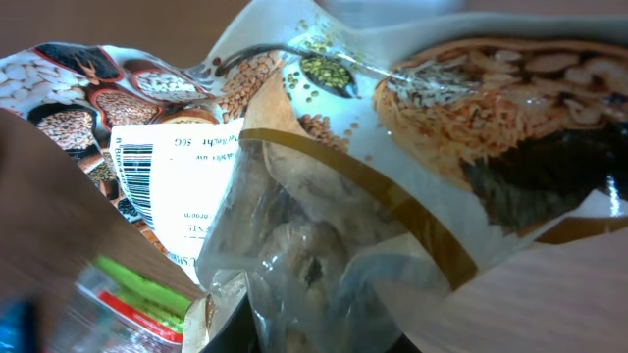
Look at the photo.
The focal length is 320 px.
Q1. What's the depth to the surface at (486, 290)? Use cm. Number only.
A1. 21.2

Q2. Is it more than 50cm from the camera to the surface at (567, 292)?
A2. nope

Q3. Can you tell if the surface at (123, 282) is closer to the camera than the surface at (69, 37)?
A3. yep

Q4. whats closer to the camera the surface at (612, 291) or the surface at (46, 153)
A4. surface at (612, 291)

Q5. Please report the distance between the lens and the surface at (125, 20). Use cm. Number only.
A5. 38.2

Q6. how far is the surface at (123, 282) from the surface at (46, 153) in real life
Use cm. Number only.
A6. 21.1

